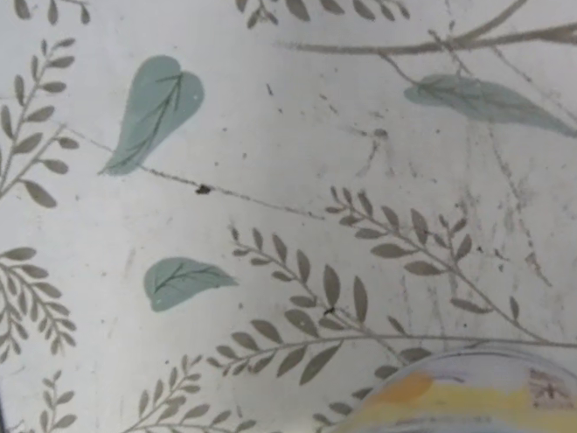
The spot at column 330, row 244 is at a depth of 0.140 m.
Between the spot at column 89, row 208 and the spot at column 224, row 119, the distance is 0.040 m.
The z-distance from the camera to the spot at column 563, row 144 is 0.118 m.
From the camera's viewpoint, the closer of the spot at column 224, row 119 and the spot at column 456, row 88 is the spot at column 456, row 88.
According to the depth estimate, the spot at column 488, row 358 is 0.118 m from the camera.
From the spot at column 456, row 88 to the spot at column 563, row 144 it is 0.027 m.
